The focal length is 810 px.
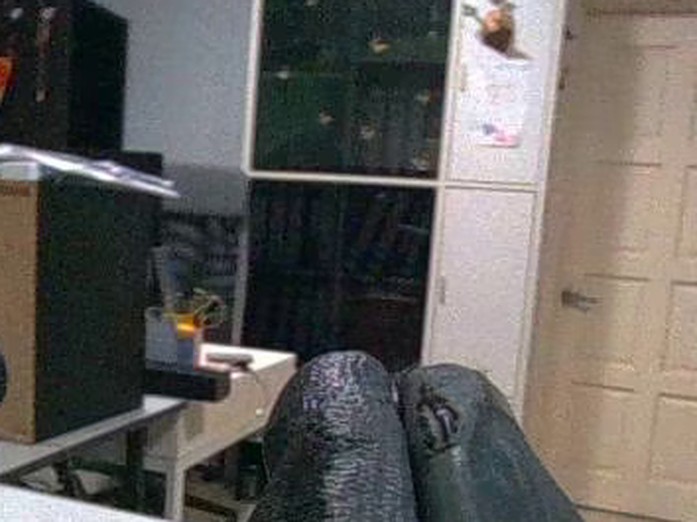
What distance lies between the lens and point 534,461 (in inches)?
2.96

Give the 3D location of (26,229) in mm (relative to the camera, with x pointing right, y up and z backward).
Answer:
(-406, 38, -994)

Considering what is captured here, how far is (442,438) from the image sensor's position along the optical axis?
73 mm

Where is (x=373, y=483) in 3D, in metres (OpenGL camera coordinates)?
(0.002, -0.019, -0.066)

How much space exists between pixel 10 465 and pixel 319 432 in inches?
38.38

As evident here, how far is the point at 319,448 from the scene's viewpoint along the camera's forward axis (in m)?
0.070

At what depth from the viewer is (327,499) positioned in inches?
2.50

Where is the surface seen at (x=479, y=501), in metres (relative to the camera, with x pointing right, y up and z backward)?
(0.011, -0.020, -0.066)

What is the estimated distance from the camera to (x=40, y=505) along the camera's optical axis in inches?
32.73

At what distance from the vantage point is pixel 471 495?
0.218 feet

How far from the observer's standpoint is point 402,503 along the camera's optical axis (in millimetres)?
66

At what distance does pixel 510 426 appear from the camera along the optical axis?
0.262 ft

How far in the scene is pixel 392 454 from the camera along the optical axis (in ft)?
0.232
